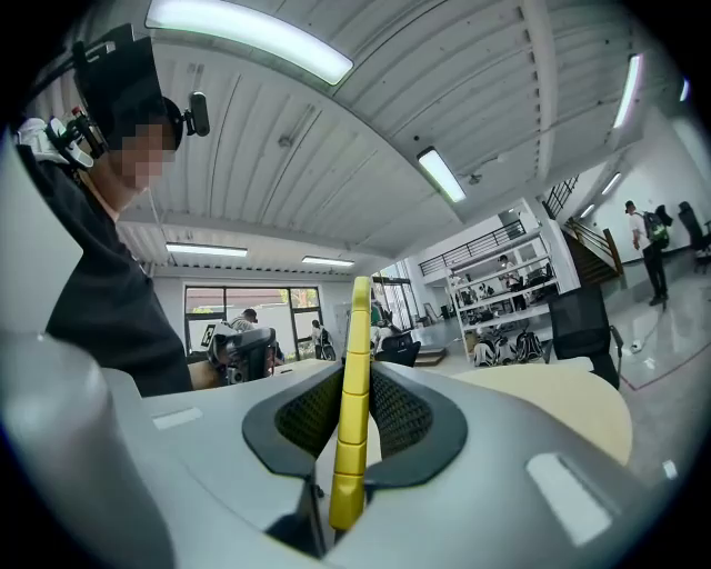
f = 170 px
what is distance of the point at column 499, row 237 to the camera
(A) 10.1 m (B) 6.7 m (C) 4.5 m
=> B
Does the point at column 308, row 253 fall at a range of less than 1 m from the camera?
(A) Yes (B) No
=> B
The point at column 328, row 347 and the point at column 264, row 165: which is further from the camera?
(A) the point at column 264, row 165 (B) the point at column 328, row 347
=> B
I'd like the distance from the camera to the point at column 254, row 139.
(A) 1.8 m (B) 1.1 m
=> B
From where this photo was taken, how far away is the point at column 343, row 240?
(A) 7.2 m (B) 3.4 m
=> B
